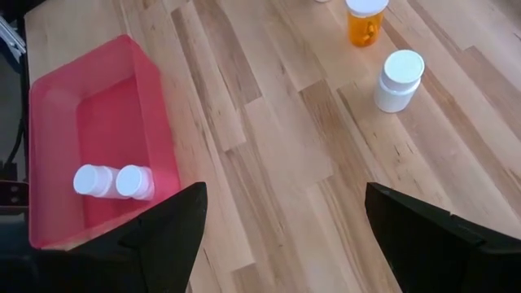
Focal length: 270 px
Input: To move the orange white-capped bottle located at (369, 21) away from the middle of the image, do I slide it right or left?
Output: Right
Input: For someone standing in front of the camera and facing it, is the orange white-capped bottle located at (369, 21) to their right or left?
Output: Left
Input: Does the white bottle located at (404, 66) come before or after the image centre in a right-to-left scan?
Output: Before
